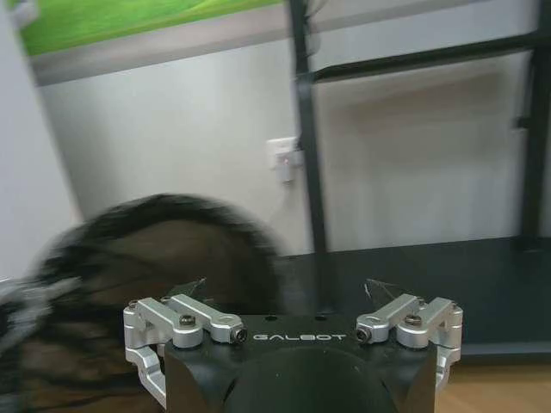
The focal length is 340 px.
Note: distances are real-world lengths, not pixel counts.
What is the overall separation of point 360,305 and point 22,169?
79.8 centimetres

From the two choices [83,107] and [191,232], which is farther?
[83,107]

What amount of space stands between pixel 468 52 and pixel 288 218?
2.070 feet

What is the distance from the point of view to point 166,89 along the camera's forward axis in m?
0.980

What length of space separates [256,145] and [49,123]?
66.4 cm

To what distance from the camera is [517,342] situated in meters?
0.587

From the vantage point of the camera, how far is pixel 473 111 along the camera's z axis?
0.876 m

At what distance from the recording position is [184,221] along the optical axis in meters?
0.322

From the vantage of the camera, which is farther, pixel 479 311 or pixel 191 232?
pixel 479 311

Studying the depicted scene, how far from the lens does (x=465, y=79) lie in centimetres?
85.5

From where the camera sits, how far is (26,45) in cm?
98.8

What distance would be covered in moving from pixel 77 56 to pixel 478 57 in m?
1.045

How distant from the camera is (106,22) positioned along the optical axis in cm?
94.2

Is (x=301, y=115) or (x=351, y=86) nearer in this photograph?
(x=301, y=115)

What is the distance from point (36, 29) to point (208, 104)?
0.547 m

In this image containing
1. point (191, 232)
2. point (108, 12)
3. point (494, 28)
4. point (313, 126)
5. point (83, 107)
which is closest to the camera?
point (191, 232)

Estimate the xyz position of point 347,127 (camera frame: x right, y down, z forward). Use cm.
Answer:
(21.2, -22.6, 93.6)

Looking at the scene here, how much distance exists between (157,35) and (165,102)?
180mm

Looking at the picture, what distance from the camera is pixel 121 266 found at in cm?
31.4

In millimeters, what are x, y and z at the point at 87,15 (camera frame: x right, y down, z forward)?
(-519, -545, 943)

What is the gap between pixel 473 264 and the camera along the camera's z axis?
84.0 centimetres

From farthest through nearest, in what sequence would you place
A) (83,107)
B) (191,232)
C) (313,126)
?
(83,107) > (313,126) > (191,232)

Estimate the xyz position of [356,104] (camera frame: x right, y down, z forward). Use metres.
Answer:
(0.232, -0.284, 0.912)
